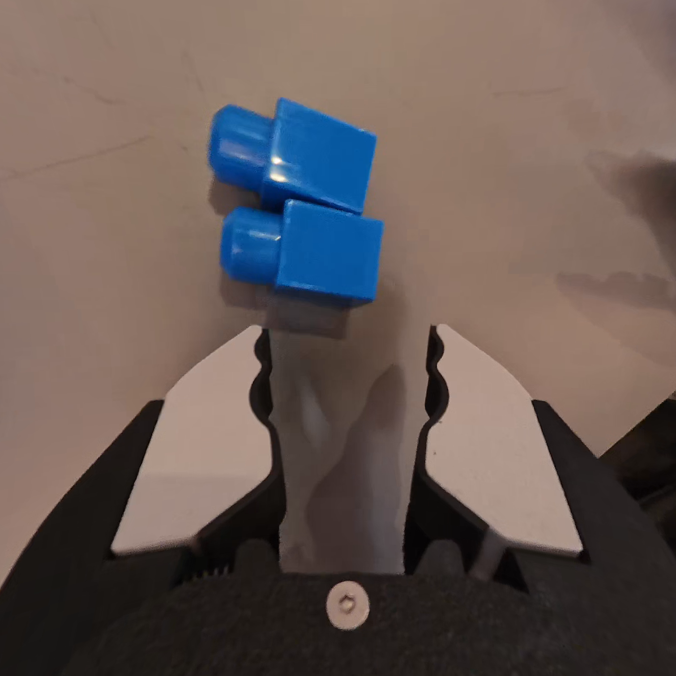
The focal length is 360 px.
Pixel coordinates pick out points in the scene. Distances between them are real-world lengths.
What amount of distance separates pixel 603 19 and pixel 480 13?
87mm

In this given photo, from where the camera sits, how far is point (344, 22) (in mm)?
171

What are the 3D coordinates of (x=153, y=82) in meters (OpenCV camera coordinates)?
(-0.072, -0.100, 0.150)

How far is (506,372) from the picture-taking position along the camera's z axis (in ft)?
0.320

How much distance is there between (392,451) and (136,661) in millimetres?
140

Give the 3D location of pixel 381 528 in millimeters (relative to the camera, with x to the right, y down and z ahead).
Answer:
(22, 93, 170)

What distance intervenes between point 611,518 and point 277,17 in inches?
8.33

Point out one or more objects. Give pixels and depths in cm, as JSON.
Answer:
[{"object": "grey table", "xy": [528, 65], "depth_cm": 19.8}]

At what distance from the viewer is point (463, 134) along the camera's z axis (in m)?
0.186

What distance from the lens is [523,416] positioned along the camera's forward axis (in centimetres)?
8.3

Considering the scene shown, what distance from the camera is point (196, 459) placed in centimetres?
7.5

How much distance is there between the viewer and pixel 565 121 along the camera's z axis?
0.204 metres

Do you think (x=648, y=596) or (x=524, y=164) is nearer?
(x=648, y=596)

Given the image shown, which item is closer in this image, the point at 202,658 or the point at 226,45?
the point at 202,658

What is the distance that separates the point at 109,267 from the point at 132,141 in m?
0.050

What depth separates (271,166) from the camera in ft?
0.425

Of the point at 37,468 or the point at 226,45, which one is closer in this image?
the point at 37,468

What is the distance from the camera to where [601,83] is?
0.211 m
